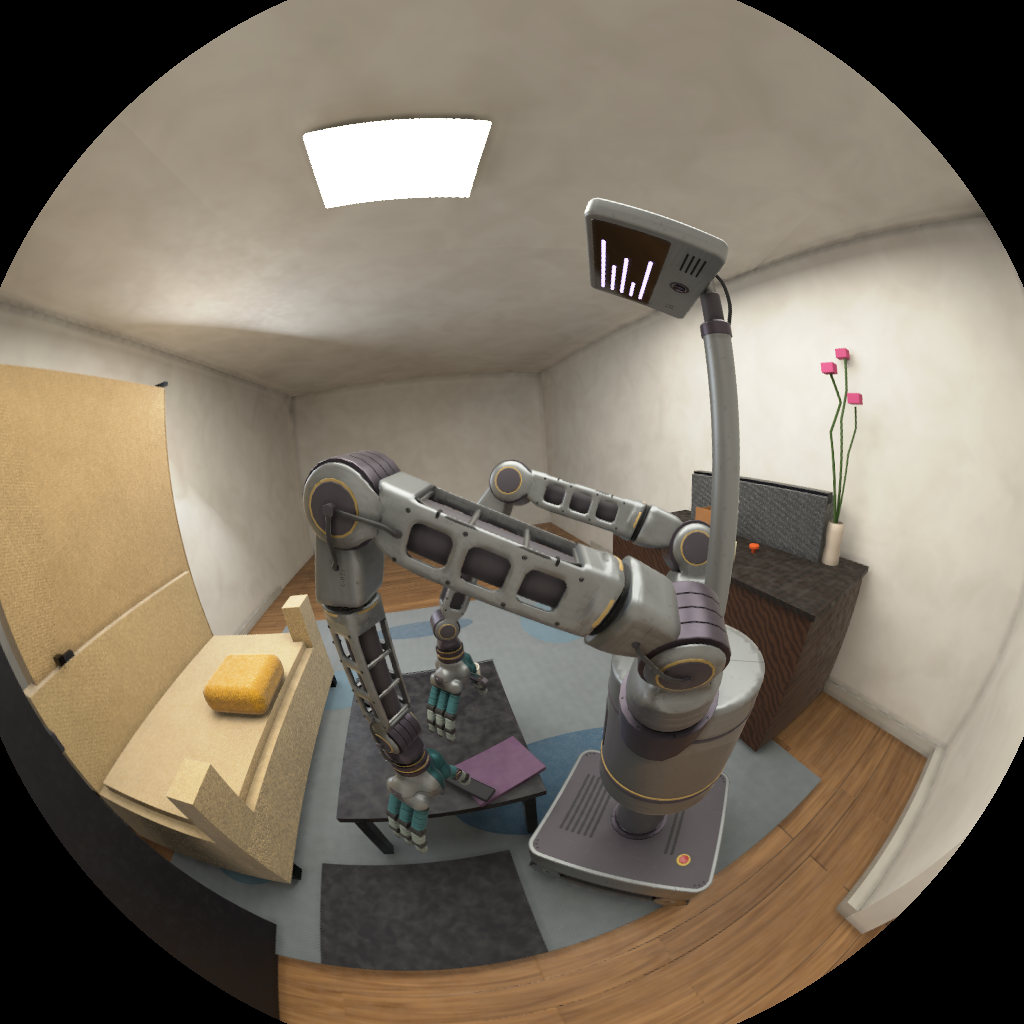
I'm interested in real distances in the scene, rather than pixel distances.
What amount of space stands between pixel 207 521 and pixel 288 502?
210.7 cm

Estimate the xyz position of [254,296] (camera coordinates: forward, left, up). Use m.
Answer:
(1.345, 1.592, 1.333)

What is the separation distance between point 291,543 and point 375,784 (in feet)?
14.004

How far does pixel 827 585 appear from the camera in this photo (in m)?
1.025

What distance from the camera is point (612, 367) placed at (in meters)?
3.370

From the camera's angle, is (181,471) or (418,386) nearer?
(181,471)

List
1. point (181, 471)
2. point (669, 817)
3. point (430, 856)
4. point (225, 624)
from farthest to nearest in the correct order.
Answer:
point (225, 624)
point (181, 471)
point (430, 856)
point (669, 817)

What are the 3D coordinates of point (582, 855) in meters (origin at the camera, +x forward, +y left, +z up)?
(0.655, -0.224, -1.093)

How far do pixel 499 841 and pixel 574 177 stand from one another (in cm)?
273.5

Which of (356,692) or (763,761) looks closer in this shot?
(356,692)

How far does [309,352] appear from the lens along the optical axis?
2691mm

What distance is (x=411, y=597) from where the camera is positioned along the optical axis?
336.6 cm

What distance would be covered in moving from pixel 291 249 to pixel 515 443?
4.650 meters

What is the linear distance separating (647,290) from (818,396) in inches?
66.61

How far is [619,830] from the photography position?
0.723 meters

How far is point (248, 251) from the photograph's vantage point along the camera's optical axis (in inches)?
36.05

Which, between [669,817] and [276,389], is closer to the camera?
[669,817]

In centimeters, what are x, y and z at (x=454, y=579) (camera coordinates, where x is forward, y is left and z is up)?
(36.2, 6.3, -7.4)

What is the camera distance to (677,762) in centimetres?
47.9

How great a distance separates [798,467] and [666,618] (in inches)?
78.38

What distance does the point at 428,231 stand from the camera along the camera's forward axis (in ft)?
4.058

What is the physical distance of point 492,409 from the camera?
5.345 m

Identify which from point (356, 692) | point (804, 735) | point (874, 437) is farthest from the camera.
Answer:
point (804, 735)
